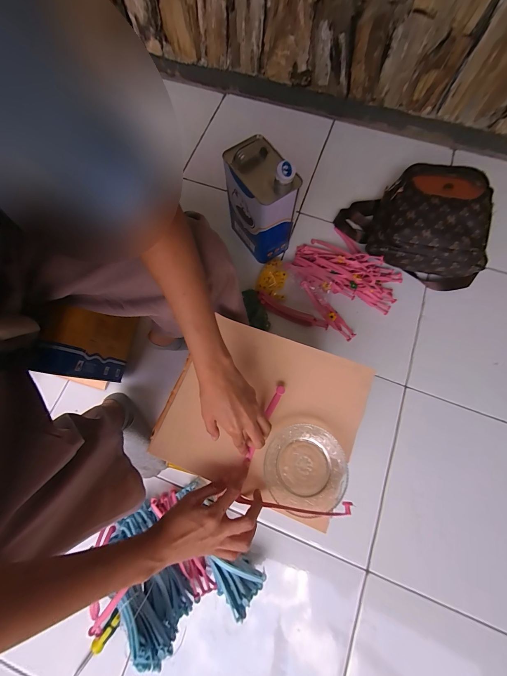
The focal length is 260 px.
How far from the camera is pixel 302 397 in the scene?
1.382 ft

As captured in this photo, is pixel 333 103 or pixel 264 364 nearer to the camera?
pixel 264 364

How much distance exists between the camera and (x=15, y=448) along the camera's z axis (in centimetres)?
30.2

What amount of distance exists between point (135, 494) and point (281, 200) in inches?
23.76

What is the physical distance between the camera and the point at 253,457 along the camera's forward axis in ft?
1.334

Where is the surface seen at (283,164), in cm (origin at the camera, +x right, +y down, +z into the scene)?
(5.7, -33.3, 48.3)

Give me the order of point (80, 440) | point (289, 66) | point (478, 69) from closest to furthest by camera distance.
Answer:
1. point (80, 440)
2. point (478, 69)
3. point (289, 66)

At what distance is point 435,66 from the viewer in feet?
2.161

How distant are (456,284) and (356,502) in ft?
1.931

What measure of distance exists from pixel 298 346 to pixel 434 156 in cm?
87.6

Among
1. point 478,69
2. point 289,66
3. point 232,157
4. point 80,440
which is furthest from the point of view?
point 289,66

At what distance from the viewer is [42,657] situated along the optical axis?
0.545 metres

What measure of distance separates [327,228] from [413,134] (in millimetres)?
429

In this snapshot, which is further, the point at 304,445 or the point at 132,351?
the point at 132,351

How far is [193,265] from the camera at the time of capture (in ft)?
0.951

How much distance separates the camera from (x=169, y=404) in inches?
16.54

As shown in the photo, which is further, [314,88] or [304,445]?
[314,88]

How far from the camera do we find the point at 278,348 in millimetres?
437

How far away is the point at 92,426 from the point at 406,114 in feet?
3.712

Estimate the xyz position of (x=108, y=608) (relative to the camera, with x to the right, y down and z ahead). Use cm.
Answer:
(-26.0, 47.9, 50.2)

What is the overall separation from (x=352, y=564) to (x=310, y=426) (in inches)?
15.60

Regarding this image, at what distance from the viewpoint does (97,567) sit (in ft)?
0.927

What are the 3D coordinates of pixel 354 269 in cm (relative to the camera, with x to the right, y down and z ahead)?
(25.3, -17.6, 65.5)
